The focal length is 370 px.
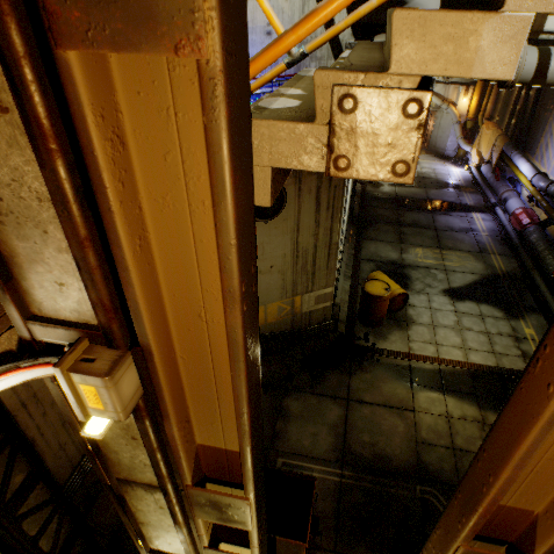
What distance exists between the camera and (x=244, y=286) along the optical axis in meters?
1.50

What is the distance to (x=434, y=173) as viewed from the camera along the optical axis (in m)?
20.2

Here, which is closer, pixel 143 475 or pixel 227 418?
pixel 227 418

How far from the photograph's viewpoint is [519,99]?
18918 mm

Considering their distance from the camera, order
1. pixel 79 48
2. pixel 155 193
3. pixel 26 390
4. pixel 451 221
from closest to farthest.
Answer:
pixel 79 48 → pixel 155 193 → pixel 26 390 → pixel 451 221

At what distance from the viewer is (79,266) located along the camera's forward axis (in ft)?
5.16

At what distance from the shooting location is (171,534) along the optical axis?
3.41 metres

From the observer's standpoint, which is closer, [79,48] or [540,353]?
[79,48]

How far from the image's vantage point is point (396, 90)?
161 cm

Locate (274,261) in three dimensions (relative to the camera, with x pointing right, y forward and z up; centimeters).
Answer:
(-3, 762, 32)

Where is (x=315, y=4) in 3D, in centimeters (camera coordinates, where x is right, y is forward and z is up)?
(56, 523, 394)

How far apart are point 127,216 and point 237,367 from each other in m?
0.79

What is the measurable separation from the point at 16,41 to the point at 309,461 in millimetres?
7883

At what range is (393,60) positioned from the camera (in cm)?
158

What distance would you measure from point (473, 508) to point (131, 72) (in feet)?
8.58

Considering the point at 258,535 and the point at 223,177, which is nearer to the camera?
the point at 223,177

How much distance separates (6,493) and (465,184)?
20955mm

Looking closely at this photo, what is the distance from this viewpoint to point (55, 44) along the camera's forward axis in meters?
1.03

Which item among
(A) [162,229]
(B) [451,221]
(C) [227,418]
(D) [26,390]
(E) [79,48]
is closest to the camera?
(E) [79,48]

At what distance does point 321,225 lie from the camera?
297 inches

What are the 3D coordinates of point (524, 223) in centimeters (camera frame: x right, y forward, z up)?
(981, 1409, 212)

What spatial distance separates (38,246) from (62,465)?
17.6ft

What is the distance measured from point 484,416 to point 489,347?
2.31m
